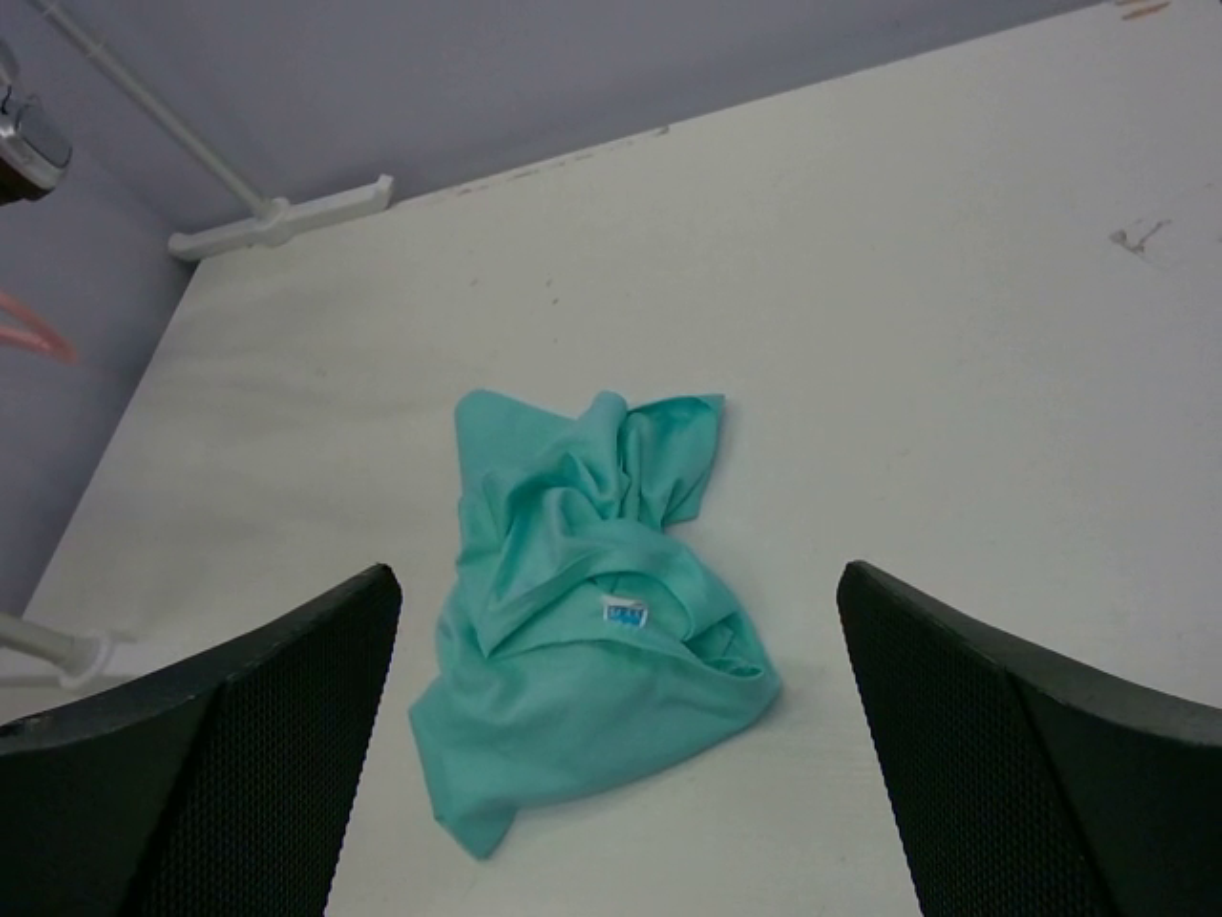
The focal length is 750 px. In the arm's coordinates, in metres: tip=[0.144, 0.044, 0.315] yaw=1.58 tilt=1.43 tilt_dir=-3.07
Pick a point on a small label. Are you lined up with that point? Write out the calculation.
Small label: at (631, 612)
Going straight down, the gripper lands at: (855, 783)
Error right in the picture ≈ -0.100 m
Error up in the picture ≈ 0.087 m
Picture right, in the arm's axes = (cos(yaw), sin(yaw)) = (cos(1.58), sin(1.58)) = (-0.009, 1.000)
Picture up, in the arm's axes = (-sin(yaw), cos(yaw)) = (-1.000, -0.009)
Move = error right × picture right + error up × picture up = -0.100 × (-0.009, 1.000) + 0.087 × (-1.000, -0.009) = (-0.086, -0.101) m
Target = tip + move = (0.144, 0.044) + (-0.086, -0.101) = (0.058, -0.057) m
Distance to move = √((-0.086)² + (-0.101)²) = 0.133 m
Lined up (within 0.02 m)? 0.133 ≥ 0.02, so no
